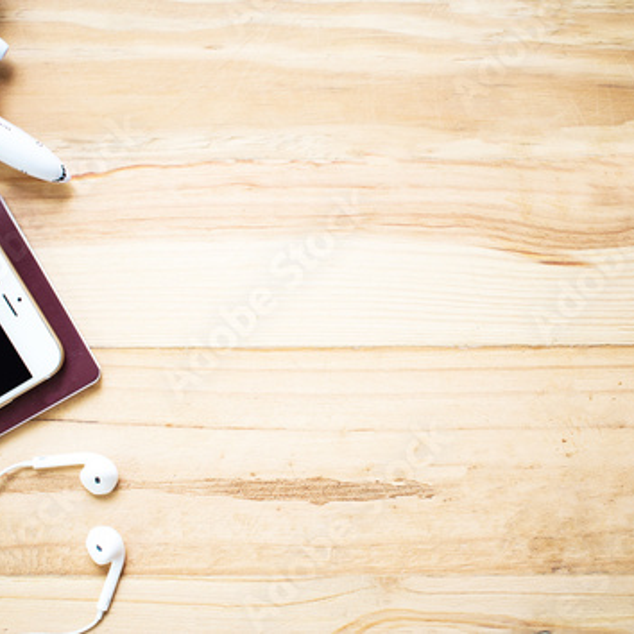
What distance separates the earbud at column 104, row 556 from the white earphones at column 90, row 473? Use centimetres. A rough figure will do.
Best guess: 3 centimetres.

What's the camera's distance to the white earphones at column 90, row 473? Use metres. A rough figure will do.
0.29 metres.

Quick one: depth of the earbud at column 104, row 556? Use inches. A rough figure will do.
11 inches or so.

